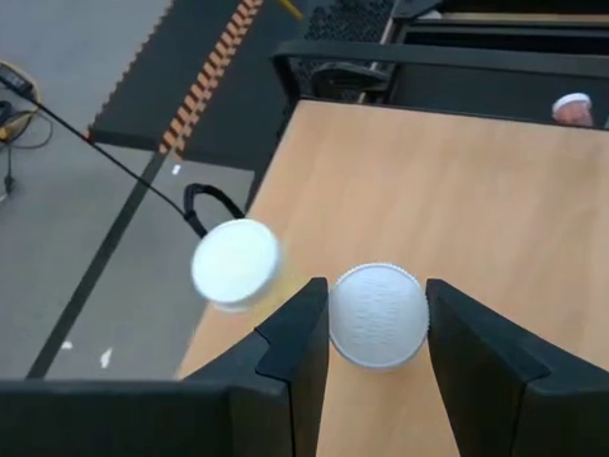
Depth check: which is nearer the camera, the white cap at 377,315 or the point at 552,330? -> The white cap at 377,315
Depth check: which is nearer the camera, the point at 471,130 or the point at 173,66? -> The point at 471,130
Depth check: which is nearer the camera, the point at 336,417 or the point at 338,240? -> The point at 336,417
Depth check: which is nearer the camera, the point at 88,180 or the point at 168,330? -> The point at 168,330
Please determine how far apart the white cap at 377,315 and the point at 471,130 are. A rough figure will do. Write numbers in words. -> One hundred thirty millimetres
Next, the distance between the point at 552,330 and the point at 88,180. A rough figure will do. Write numbers in words. -> One thousand eight hundred seventy-two millimetres
